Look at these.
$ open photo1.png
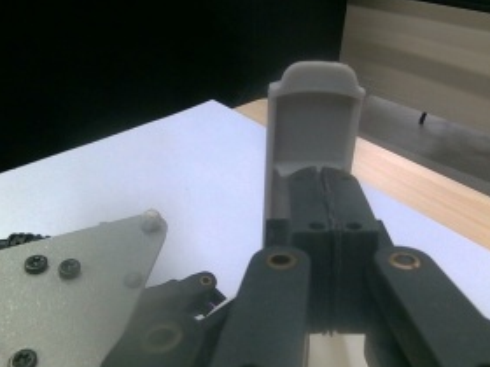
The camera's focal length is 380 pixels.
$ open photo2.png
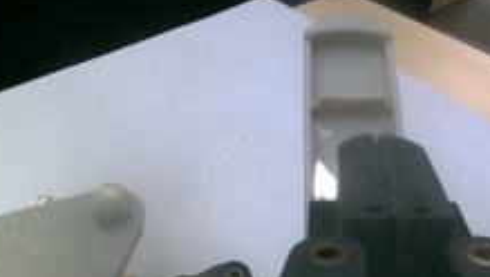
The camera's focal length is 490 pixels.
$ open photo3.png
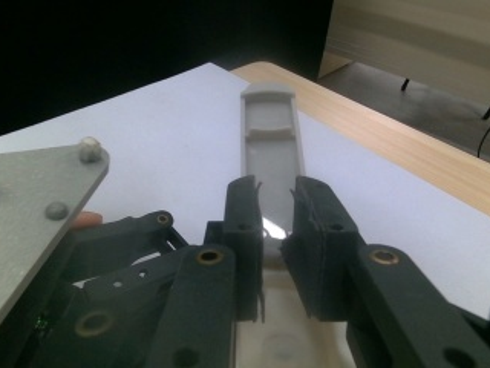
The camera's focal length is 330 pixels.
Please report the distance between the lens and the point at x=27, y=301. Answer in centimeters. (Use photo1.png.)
8.9 cm.
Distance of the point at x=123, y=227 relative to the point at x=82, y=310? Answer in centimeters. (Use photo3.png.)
Just about 8.0 cm.
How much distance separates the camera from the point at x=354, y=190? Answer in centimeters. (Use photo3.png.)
28.9 cm.
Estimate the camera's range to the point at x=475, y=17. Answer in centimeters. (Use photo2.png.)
I'd say 179.2 cm.
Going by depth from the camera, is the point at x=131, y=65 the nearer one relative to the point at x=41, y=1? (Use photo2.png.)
yes
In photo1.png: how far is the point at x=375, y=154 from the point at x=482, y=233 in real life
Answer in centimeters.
About 15.3 cm apart.
